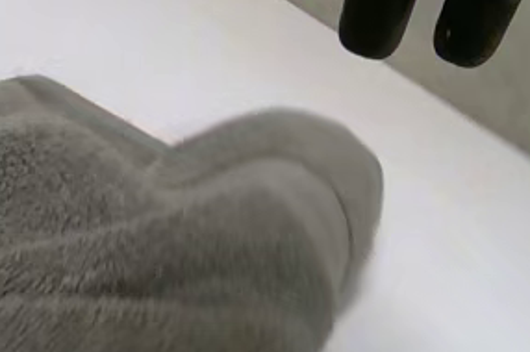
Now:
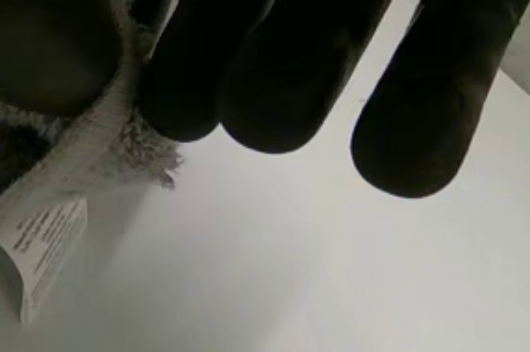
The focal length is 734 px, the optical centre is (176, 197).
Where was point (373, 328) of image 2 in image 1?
out of view
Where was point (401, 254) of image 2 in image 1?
out of view
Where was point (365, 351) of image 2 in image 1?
out of view
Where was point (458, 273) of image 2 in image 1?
out of view
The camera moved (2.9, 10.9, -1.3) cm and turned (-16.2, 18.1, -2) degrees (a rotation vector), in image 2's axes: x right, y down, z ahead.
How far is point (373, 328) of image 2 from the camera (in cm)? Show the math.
In image 1: out of view, so can't triangulate
Estimated depth ≈ 28.1 cm
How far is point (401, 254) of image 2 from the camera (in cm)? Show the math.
In image 1: out of view, so can't triangulate
Estimated depth ≈ 32.6 cm
